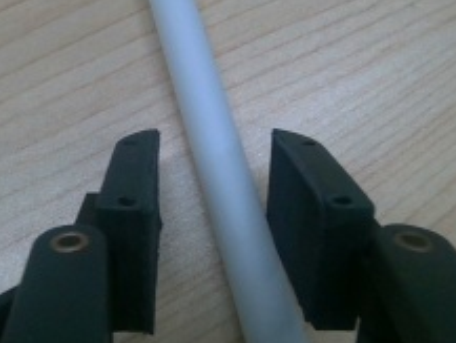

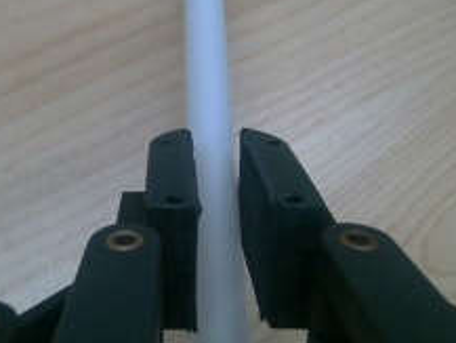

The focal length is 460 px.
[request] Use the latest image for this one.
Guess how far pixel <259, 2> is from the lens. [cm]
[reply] 18.6
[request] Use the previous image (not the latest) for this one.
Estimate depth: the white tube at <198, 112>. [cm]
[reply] 10.6
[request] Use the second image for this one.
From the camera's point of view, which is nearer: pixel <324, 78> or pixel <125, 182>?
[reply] pixel <125, 182>
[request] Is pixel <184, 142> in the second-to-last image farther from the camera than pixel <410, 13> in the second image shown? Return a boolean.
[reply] false
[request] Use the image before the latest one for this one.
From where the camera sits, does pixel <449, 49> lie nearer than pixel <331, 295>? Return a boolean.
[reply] false
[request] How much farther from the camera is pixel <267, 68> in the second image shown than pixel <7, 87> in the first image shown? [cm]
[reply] 5.7
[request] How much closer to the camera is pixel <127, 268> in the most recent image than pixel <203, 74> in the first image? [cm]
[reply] 5.0
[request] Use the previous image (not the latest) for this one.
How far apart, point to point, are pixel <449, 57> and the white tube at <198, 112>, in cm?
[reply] 8.0
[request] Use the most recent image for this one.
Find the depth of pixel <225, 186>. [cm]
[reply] 11.5
